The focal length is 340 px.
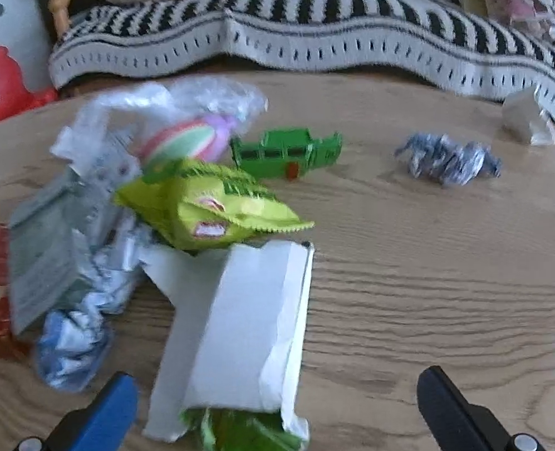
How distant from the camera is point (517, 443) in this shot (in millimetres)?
54

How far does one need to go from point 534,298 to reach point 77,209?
0.933 ft

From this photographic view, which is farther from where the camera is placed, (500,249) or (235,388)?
(500,249)

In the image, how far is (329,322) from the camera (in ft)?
0.547

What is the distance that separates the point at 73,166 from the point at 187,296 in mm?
152

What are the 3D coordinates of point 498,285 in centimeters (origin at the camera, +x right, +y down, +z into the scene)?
(13.7, 3.2, 17.8)

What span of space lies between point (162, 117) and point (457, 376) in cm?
25.0

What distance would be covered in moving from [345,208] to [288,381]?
0.444 feet

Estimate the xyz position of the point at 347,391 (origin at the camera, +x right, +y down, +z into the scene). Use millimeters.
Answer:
(32, 75, 141)

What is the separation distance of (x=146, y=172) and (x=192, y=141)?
0.033 m

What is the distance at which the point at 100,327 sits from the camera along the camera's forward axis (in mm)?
148

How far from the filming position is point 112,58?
0.828 metres

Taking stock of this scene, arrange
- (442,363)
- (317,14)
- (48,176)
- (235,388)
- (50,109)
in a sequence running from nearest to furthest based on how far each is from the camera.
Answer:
(235,388)
(442,363)
(48,176)
(50,109)
(317,14)

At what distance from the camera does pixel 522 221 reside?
0.217 metres

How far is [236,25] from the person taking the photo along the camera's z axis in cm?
74.7

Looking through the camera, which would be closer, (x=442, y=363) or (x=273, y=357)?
(x=273, y=357)

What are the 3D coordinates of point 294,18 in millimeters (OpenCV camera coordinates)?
(40, -517, 734)

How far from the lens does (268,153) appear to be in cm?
22.8

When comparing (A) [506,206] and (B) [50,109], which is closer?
(A) [506,206]

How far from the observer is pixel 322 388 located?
0.143 m

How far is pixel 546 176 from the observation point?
262 millimetres

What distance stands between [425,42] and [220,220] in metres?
0.816

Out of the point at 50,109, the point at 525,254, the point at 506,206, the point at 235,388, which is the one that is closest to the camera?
the point at 235,388
